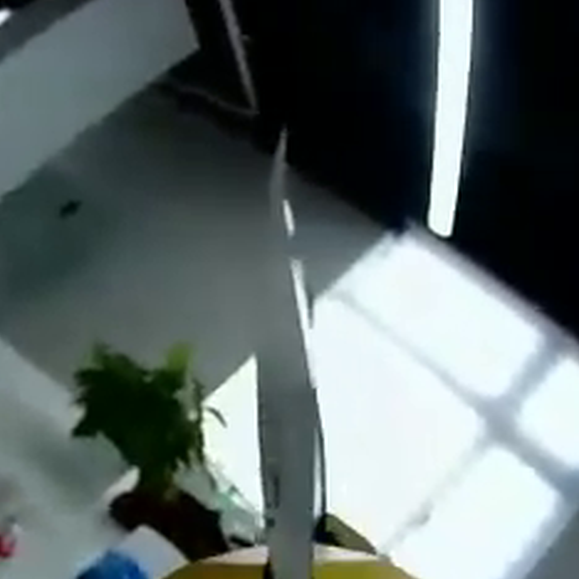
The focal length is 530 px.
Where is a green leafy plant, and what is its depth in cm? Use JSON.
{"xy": [149, 414], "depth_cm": 106.6}
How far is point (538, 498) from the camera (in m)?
2.183
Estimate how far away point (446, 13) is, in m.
1.573
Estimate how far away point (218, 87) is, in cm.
344.9
